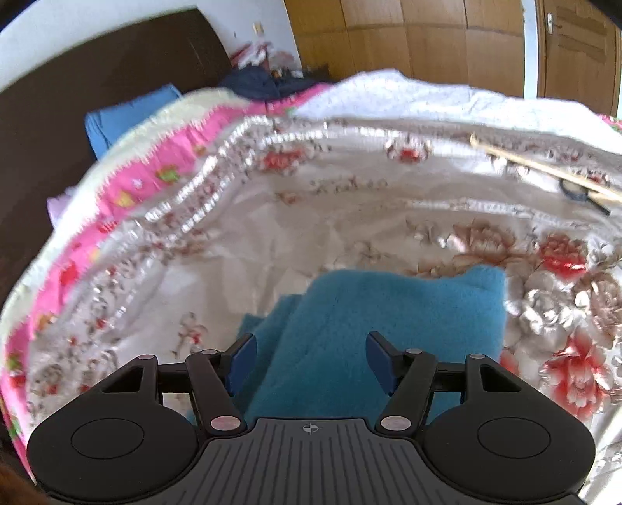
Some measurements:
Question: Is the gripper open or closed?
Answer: The gripper is open, with a wide gap between its two fingers.

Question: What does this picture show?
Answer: A black gripper with blue-tipped fingers is in front of a folded teal cloth on a bed with a shiny floral cover, with a dark headboard and wooden panels in the background.

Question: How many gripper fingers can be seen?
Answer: Two fingers.

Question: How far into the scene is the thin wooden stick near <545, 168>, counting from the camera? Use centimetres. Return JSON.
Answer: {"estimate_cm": 39.0}

